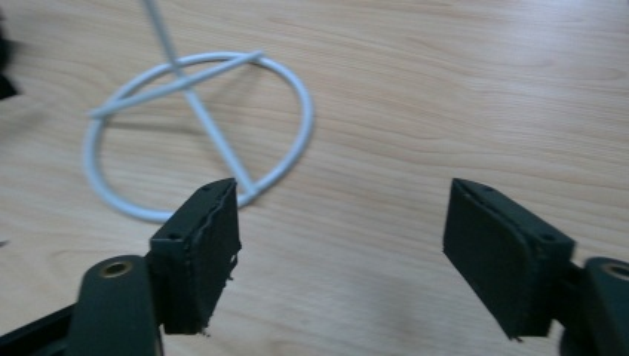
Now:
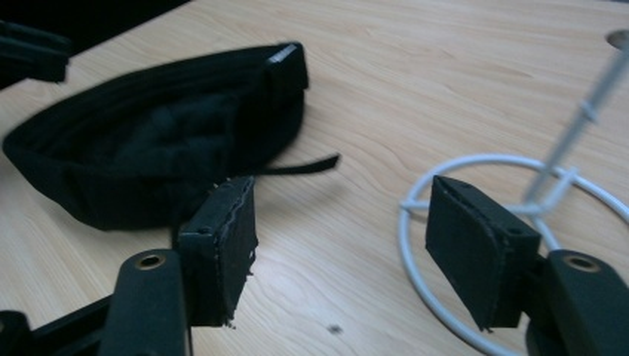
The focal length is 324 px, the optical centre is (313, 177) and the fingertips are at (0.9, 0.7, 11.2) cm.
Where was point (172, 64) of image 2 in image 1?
out of view
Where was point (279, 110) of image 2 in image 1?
out of view
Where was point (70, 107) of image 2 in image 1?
out of view
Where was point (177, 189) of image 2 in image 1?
out of view
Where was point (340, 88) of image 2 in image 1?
[65, 21]
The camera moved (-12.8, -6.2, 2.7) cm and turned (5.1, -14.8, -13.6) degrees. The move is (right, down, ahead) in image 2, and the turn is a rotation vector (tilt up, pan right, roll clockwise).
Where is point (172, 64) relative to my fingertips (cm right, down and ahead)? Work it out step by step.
Same point in image 1: out of view, so can't triangulate
Depth by eye ≈ 30.1 cm
Right of the camera = (x - centre x) * depth / focal length = (172 - 313) * 30.1 / 324 = -13.1 cm
Down from the camera = (y - centre y) * depth / focal length = (64 - 177) * 30.1 / 324 = -10.5 cm
From the fingertips = (right, down, depth) - fingertips = (-13.1, -10.5, 30.1) - (0.9, 0.7, 11.2) = (-14.0, -11.2, 18.9) cm
Would the fingertips close on that exact spot? no
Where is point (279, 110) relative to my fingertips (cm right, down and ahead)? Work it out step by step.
Same point in image 1: out of view, so can't triangulate
Depth by eye ≈ 26.1 cm
Right of the camera = (x - centre x) * depth / focal length = (279 - 313) * 26.1 / 324 = -2.7 cm
Down from the camera = (y - centre y) * depth / focal length = (110 - 177) * 26.1 / 324 = -5.4 cm
From the fingertips = (right, down, depth) - fingertips = (-2.7, -5.4, 26.1) - (0.9, 0.7, 11.2) = (-3.6, -6.1, 14.9) cm
Would the fingertips close on that exact spot? no
